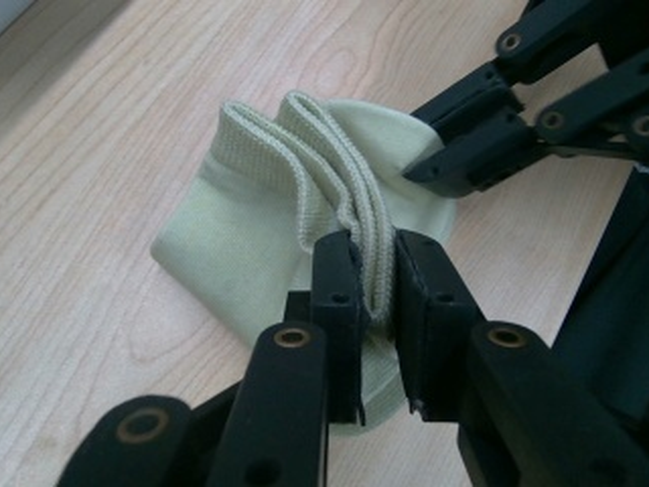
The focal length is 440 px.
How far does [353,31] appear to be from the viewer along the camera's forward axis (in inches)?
7.21

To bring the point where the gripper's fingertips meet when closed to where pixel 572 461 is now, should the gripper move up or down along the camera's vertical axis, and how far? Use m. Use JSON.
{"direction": "down", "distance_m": 0.016}

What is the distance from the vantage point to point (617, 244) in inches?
9.60

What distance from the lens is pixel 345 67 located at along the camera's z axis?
0.587 ft

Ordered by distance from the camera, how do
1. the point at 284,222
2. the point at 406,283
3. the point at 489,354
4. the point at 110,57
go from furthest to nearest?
the point at 110,57
the point at 284,222
the point at 406,283
the point at 489,354

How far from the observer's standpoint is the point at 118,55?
0.537 ft

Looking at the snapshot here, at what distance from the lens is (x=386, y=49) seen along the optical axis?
0.184 m

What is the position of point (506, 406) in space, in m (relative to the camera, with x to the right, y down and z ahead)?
(0.023, 0.021, 0.056)

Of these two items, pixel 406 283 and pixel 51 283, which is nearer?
pixel 406 283

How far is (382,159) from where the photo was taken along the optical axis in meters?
0.142

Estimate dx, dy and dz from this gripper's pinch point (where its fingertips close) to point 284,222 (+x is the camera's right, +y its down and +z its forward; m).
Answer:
(-0.023, -0.014, 0.021)

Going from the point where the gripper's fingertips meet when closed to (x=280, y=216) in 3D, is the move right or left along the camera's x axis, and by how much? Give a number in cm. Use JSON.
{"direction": "left", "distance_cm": 2.4}

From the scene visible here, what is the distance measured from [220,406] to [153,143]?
0.121 meters

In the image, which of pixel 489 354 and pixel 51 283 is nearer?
pixel 489 354

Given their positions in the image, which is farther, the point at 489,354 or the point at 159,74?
the point at 159,74

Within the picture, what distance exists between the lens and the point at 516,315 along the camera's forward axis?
17.0 cm

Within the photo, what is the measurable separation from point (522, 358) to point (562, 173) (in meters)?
0.151

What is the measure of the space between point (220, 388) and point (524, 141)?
12.6 cm

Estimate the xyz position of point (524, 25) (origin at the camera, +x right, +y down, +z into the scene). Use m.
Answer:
(0.064, -0.070, 0.141)

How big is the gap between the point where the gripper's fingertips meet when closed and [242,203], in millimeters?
50

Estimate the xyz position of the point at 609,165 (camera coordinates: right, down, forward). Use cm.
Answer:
(12.6, -3.4, 19.2)

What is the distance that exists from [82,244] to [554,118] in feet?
0.502

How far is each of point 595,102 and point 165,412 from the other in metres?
0.125

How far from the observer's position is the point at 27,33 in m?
0.159

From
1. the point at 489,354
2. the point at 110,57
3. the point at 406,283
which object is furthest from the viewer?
the point at 110,57

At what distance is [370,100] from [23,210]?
0.132 metres

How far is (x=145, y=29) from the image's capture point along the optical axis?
0.549ft
